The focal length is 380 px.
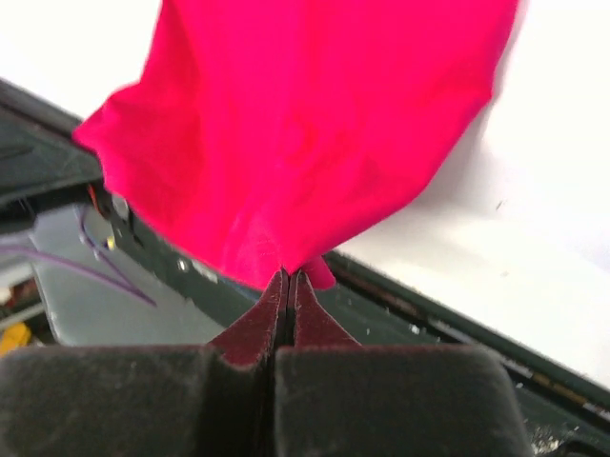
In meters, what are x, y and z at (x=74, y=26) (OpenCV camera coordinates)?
(-0.212, -0.186, 0.336)

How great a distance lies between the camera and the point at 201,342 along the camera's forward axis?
41.6 cm

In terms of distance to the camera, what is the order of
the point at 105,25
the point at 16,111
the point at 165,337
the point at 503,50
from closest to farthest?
the point at 503,50, the point at 16,111, the point at 105,25, the point at 165,337

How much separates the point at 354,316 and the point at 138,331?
381mm

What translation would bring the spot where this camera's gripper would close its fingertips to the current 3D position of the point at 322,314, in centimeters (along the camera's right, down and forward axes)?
(1.0, 0.3, -5.0)

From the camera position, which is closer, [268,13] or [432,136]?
[432,136]

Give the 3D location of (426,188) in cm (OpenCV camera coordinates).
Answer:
(6.2, -2.2, 19.6)

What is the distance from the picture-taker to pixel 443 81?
0.547 ft

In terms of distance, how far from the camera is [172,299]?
0.42 meters

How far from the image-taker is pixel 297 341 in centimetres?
8.1

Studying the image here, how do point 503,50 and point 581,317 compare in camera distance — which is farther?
point 581,317

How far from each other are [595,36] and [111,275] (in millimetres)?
537

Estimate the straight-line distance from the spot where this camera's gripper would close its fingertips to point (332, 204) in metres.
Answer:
0.05

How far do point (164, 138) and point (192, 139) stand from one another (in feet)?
0.06

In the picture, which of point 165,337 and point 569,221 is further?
point 165,337

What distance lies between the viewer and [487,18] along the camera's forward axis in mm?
149

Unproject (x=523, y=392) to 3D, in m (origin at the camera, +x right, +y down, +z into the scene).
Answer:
(0.121, 0.091, 0.207)

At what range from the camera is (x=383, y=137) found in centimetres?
18.8

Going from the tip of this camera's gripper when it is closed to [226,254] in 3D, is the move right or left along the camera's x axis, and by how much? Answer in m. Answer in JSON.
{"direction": "left", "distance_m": 0.043}

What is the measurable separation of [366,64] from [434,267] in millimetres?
114

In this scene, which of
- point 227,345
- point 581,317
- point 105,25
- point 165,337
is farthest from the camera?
point 165,337

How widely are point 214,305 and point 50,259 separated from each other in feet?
1.48

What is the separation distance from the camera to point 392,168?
0.618 feet

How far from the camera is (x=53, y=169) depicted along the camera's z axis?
20.8cm

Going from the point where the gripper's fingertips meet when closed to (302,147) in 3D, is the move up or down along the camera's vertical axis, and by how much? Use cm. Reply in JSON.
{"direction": "up", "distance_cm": 6.6}

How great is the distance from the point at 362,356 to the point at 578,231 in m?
0.17

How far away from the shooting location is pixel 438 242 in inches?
8.01
